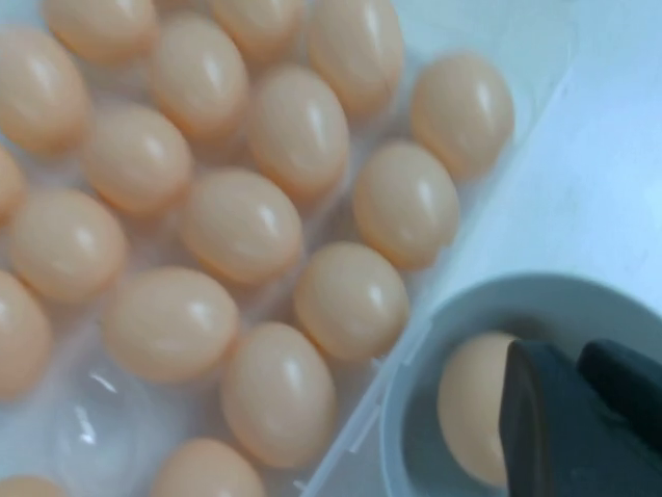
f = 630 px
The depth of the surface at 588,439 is 0.079 m.
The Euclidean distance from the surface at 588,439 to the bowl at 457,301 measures 0.154 m.
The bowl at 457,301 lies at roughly 0.233 m from the camera.
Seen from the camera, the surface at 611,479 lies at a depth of 0.068 m.
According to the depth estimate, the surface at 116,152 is 0.266 m from the camera.
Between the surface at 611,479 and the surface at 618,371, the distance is 0.036 m.
